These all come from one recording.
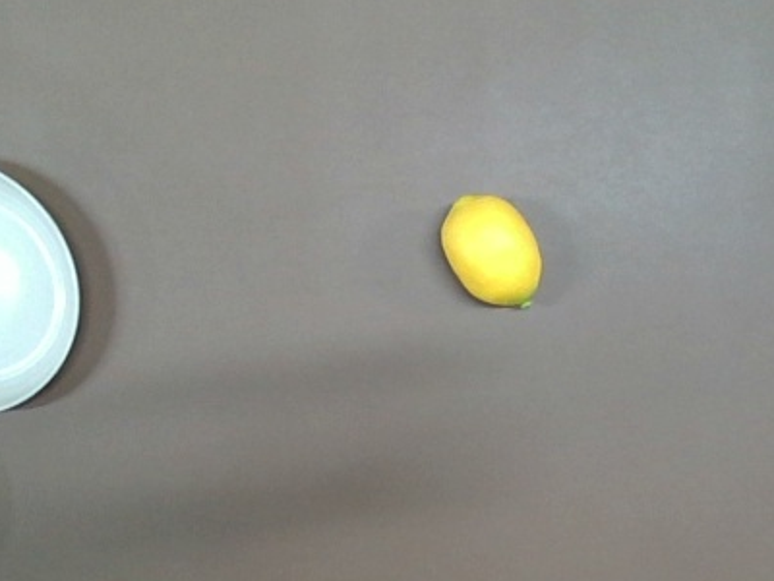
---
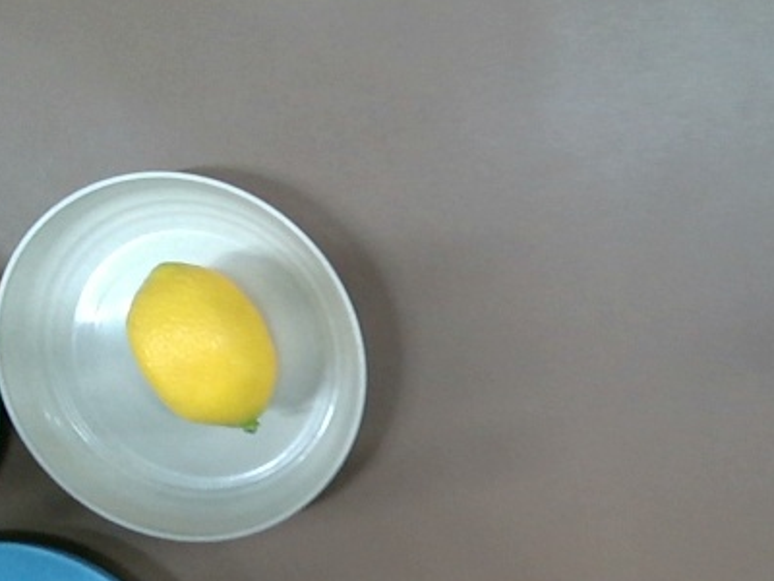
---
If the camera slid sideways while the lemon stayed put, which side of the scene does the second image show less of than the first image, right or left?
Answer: left
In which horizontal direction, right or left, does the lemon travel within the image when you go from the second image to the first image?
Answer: right
